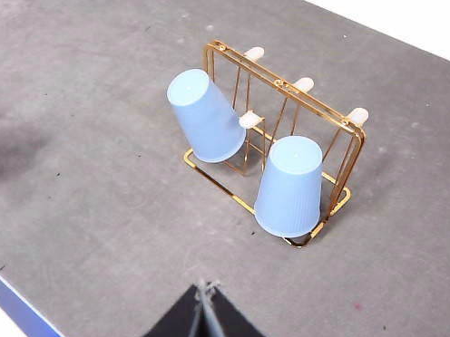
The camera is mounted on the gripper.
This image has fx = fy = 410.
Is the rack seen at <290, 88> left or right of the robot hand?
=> Right
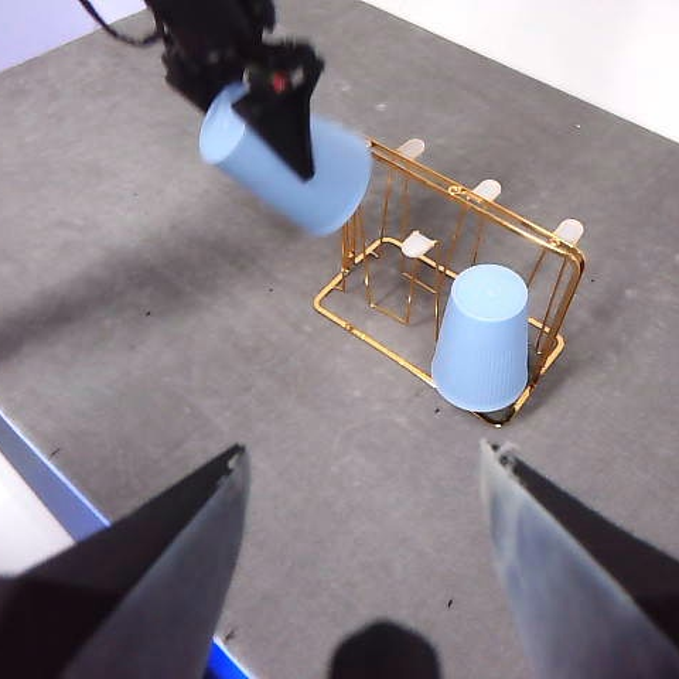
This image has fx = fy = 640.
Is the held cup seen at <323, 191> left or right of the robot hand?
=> Left
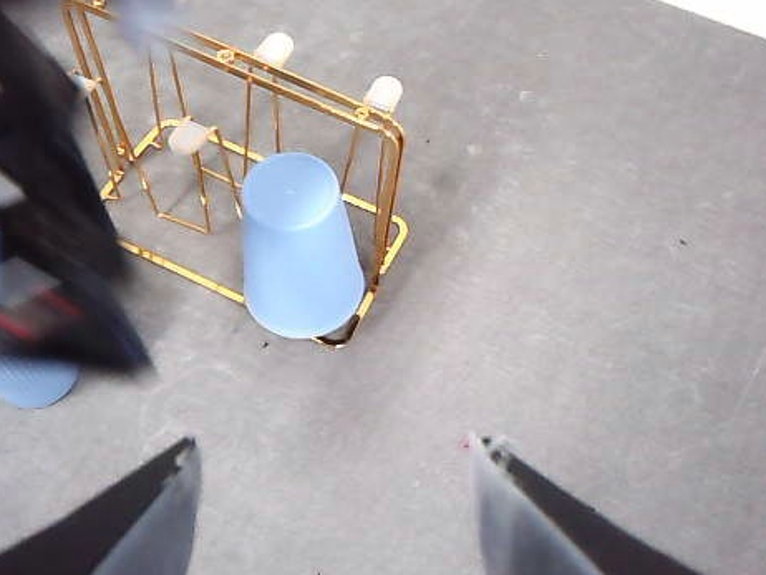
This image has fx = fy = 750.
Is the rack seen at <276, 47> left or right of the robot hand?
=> Left
